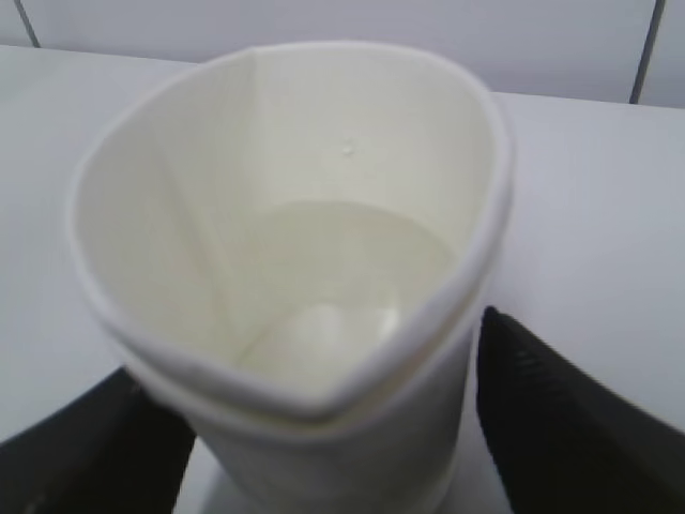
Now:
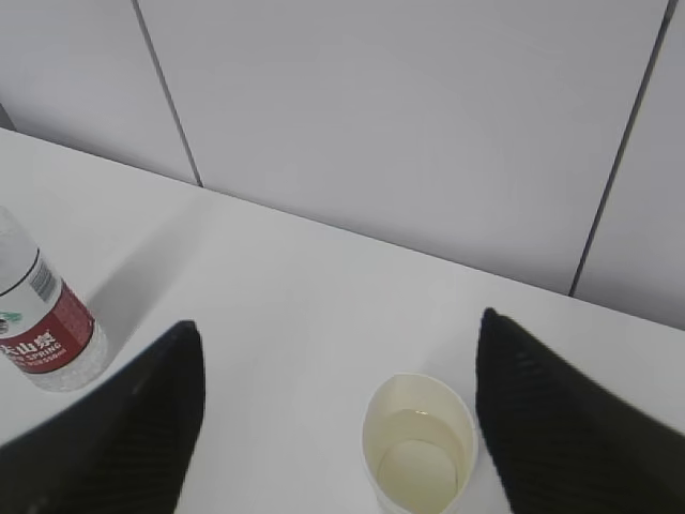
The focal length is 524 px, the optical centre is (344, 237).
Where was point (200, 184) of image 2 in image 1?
[37, 45]
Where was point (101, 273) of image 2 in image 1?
out of view
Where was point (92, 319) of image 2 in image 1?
out of view
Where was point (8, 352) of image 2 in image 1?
out of view
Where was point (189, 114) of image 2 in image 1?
out of view
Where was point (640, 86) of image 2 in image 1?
out of view
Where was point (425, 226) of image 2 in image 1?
[373, 26]
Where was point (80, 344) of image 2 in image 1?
out of view
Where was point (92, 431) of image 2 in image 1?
on the gripper
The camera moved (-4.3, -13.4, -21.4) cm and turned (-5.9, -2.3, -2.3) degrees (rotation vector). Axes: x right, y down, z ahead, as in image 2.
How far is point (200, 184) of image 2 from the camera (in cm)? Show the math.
Same point in image 1: (37, 45)
Lens distortion: small
With the camera's turn undone = (37, 45) rotated by (5.9, 2.3, 2.3) degrees = (61, -26)
Shift in y = -26 − 184 = -210 px
Pixels from centre = -26 − 237 = -263 px
Depth = (focal length × move down − pixels from centre × move ahead) ÷ shift = (524 × (-13.4) − (-263) × (-21.4)) ÷ (-210) = (-7021.6 − 5628.2) ÷ (-210) = -12649.8 ÷ (-210) = 60.2 cm
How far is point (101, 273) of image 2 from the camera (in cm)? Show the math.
Same point in image 1: out of view, so can't triangulate
Estimated depth ≈ 52.7 cm
